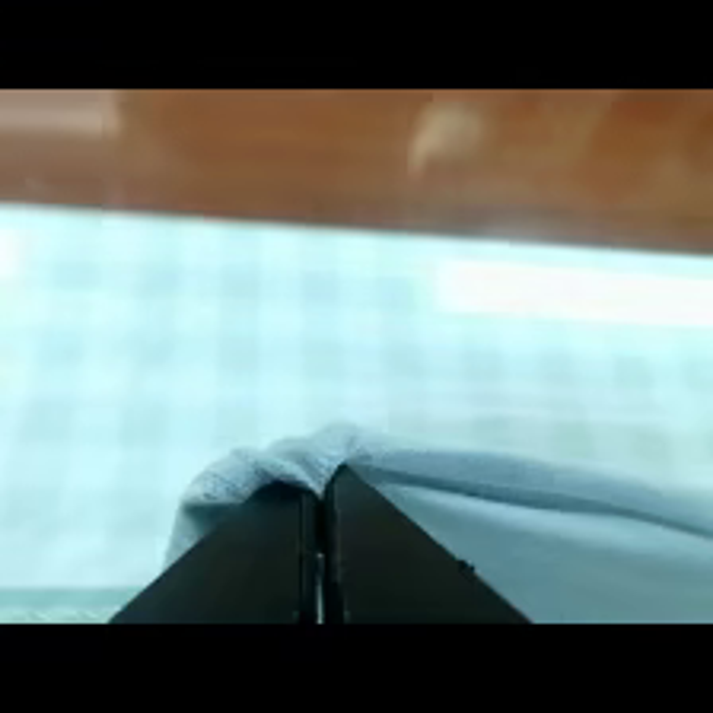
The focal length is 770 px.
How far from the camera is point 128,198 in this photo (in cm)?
71.0
